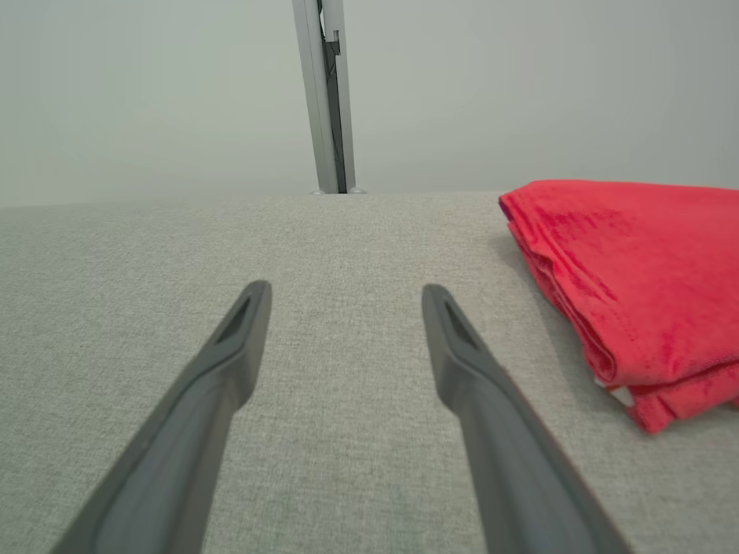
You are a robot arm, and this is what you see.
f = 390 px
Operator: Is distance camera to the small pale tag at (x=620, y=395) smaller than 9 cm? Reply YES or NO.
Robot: NO
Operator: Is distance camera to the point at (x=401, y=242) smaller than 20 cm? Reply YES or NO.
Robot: NO
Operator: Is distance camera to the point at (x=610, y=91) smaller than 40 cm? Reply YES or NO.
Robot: NO
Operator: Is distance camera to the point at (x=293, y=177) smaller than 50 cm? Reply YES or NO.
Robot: NO
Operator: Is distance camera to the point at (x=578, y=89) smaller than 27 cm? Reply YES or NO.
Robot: NO
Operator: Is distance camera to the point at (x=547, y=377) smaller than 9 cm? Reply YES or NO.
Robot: NO
